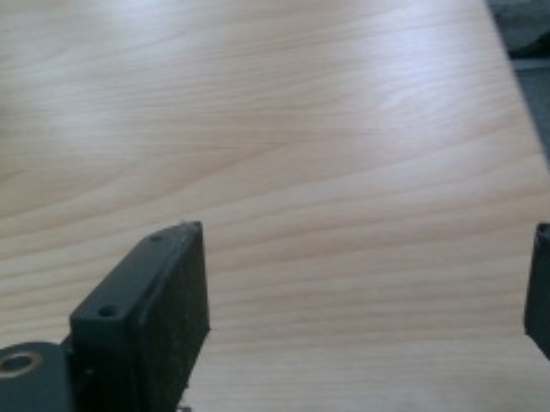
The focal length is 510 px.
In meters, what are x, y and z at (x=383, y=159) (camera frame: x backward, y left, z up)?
(-0.176, -0.038, 0.016)

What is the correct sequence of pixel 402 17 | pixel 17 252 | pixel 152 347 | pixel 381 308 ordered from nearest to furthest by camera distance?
pixel 152 347, pixel 381 308, pixel 17 252, pixel 402 17

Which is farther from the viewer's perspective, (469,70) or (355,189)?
(469,70)

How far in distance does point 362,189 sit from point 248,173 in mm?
43

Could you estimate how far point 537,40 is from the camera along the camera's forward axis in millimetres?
1157

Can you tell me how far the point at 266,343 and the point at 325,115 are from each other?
9.7cm

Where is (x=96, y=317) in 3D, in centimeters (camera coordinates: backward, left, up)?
(-7.0, 2.4, -1.5)

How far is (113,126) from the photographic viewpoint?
0.224 metres

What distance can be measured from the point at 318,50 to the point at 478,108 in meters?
0.081

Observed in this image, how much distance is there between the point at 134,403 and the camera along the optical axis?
2.81 inches

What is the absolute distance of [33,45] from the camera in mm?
291

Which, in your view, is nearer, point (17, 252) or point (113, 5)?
point (17, 252)

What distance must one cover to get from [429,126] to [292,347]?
0.317ft

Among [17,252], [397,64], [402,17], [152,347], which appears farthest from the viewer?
[402,17]

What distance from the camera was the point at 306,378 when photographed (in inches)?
5.10

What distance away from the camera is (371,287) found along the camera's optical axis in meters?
0.143

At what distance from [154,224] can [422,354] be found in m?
0.100

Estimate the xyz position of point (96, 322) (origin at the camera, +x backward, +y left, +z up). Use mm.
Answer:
(-70, 24, -16)

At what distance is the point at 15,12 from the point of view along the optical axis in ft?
1.077

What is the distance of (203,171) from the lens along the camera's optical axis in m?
0.192

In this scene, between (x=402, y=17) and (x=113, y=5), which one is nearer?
(x=402, y=17)

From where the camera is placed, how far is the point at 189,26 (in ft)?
0.889

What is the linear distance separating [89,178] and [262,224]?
0.254 ft
